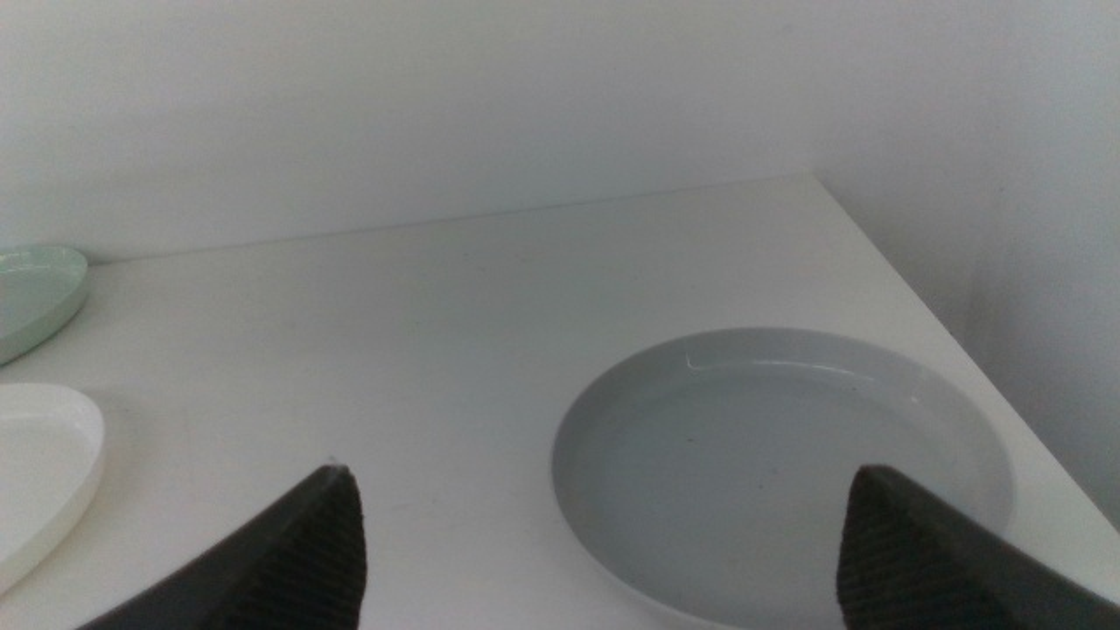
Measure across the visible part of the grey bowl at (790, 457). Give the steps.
Real span ≈ 18.9 cm
Edge pixels: (552, 478), (1012, 478)
Span in the image = 1012 − 552 = 460 px
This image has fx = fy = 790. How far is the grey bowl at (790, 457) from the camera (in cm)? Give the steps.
Depth = focal length × real span ÷ span in the image = 790 × 18.9 ÷ 460 = 32.5 cm
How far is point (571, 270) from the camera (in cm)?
54.4
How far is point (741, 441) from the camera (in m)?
0.372
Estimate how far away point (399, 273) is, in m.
0.567
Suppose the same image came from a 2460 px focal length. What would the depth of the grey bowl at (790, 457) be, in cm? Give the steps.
Depth = focal length × real span ÷ span in the image = 2460 × 18.9 ÷ 460 = 101.1 cm
